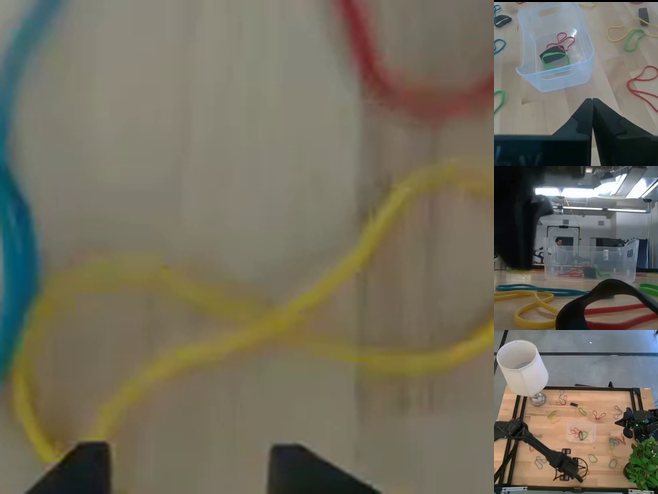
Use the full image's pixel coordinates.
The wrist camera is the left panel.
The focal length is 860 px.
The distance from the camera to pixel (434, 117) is 0.14 meters.
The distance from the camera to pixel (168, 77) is 0.13 meters.
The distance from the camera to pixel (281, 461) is 0.10 meters.
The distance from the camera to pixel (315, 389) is 0.13 meters.
